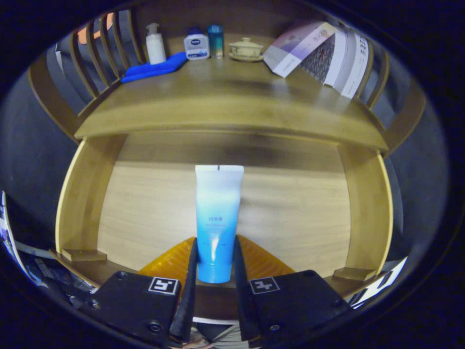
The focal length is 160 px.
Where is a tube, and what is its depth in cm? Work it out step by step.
Position in the image: (218, 218)
Endpoints: (196, 224), (237, 224)
Apparent size = 237 − 196 = 41 px
True size ≈ 3.2 cm
Depth = focal length × true size / apparent size = 160 × 3.2 / 41 = 12.5 cm
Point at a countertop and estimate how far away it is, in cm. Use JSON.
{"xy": [224, 99], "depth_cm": 17.8}
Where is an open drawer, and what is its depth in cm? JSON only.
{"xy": [147, 209], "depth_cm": 23.5}
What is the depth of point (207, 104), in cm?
17.3
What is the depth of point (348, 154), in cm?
23.1
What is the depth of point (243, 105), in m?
0.170
